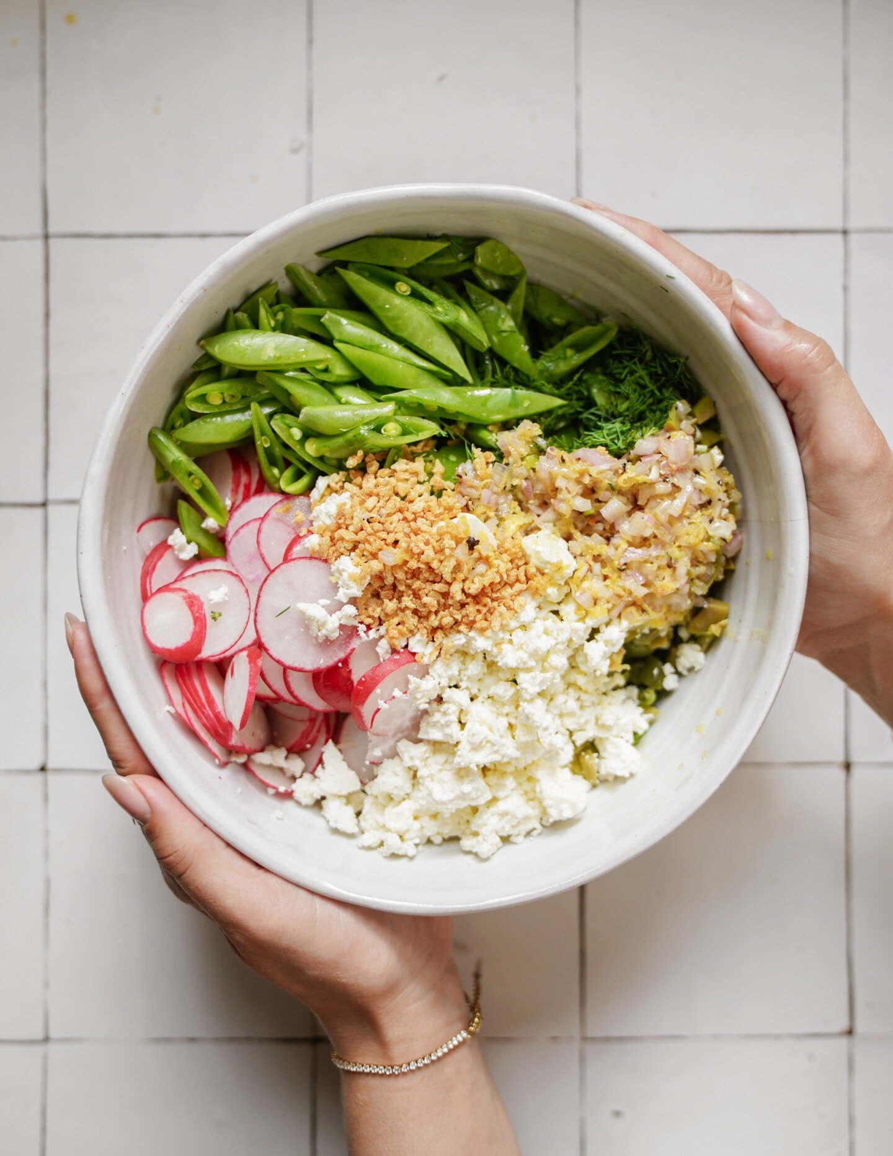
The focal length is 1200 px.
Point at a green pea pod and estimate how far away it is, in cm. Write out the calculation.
Location: (475, 404)
Edge pixels: (385, 399), (563, 404)
Size in the image = √((563 - 385)² + (404 - 399)²) = 178 px
Physical size ≈ 6.3 cm
Distance = focal length × physical size / size in the image = 1200 × 6.3 / 178 = 42.5 cm
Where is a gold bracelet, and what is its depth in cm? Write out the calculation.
Location: (431, 1054)
Edge pixels: (342, 1070), (480, 1015)
Size in the image = √((480 - 342)² + (1070 - 1015)²) = 149 px
Physical size ≈ 5.8 cm
Distance = focal length × physical size / size in the image = 1200 × 5.8 / 149 = 46.7 cm
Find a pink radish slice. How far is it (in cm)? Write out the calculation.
Location: (290, 620)
Edge pixels: (286, 562), (310, 670)
Size in the image = √((310 - 286)² + (670 - 562)²) = 111 px
Physical size ≈ 3.9 cm
Distance = focal length × physical size / size in the image = 1200 × 3.9 / 111 = 42.2 cm
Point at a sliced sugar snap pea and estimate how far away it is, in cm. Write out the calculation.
Location: (385, 251)
Edge pixels: (317, 253), (446, 246)
Size in the image = √((446 - 317)² + (253 - 246)²) = 129 px
Physical size ≈ 4.5 cm
Distance = focal length × physical size / size in the image = 1200 × 4.5 / 129 = 41.9 cm
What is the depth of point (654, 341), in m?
0.441
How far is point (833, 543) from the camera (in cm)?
43.6
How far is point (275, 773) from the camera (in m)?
0.444
